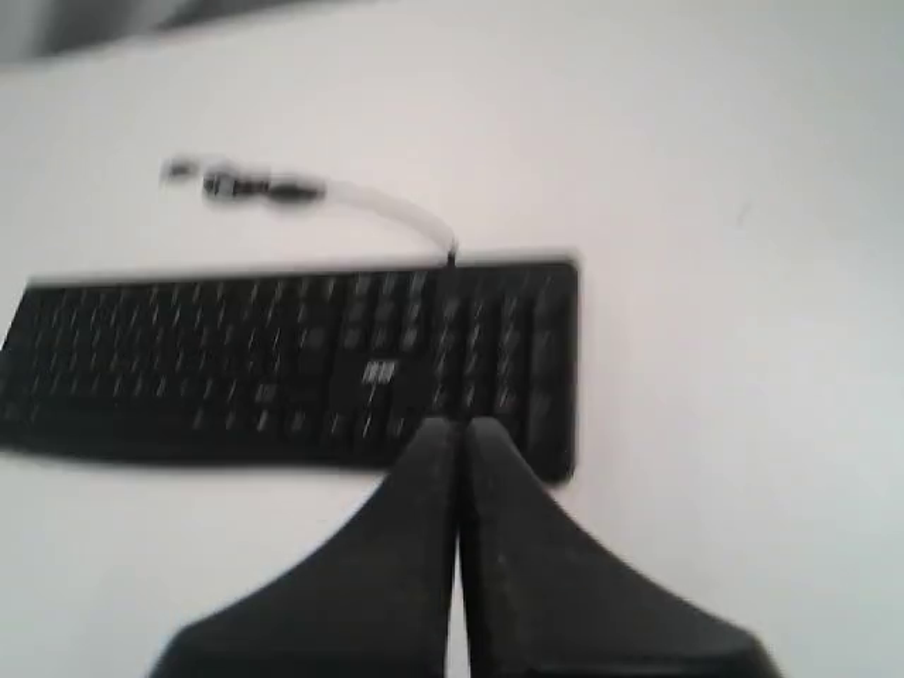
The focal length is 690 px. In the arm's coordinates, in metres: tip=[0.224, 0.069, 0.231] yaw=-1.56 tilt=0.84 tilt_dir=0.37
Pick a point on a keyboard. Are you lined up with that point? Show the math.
Keyboard: pixel (321, 367)
Going straight down, the gripper lands at: (629, 583)
Error right in the image ≈ -0.171 m
Error up in the image ≈ 0.121 m
Image right, in the arm's axes = (cos(yaw), sin(yaw)) = (cos(-1.56), sin(-1.56)) = (0.011, -1.000)
Image up, in the arm's axes = (-sin(yaw), cos(yaw)) = (1.000, 0.011)
Move = error right · image right + error up · image up = -0.171 · (0.011, -1.000) + 0.121 · (1.000, 0.011) = (0.119, 0.172) m
New position = tip + move = (0.224, 0.069) + (0.119, 0.172) = (0.343, 0.241) m
Length of the move = √(0.119² + 0.172²) = 0.209 m
Lined up (within 0.02 m)? 0.209 ≥ 0.02, so no
